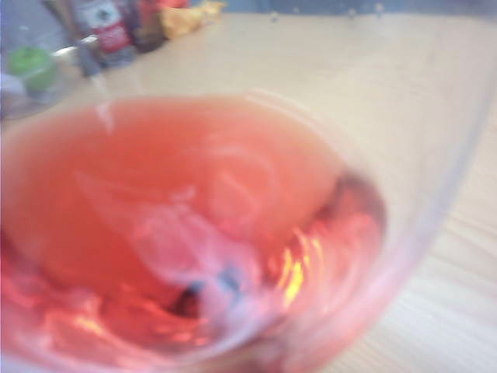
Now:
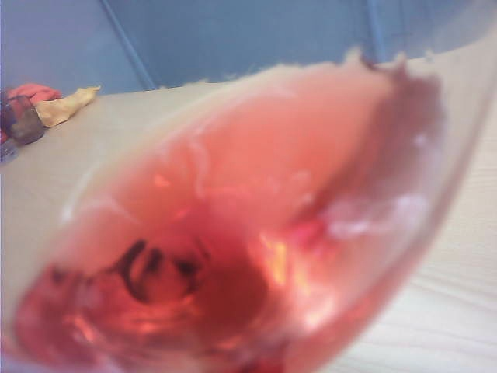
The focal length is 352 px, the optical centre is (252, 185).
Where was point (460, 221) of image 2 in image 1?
out of view
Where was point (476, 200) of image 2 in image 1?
out of view
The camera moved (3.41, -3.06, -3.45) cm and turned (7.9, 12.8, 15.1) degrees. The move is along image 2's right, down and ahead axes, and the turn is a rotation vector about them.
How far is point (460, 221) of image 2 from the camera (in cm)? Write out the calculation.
In image 1: out of view, so can't triangulate
Estimated depth ≈ 28.7 cm
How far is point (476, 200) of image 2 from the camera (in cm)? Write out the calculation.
In image 1: out of view, so can't triangulate
Estimated depth ≈ 29.8 cm
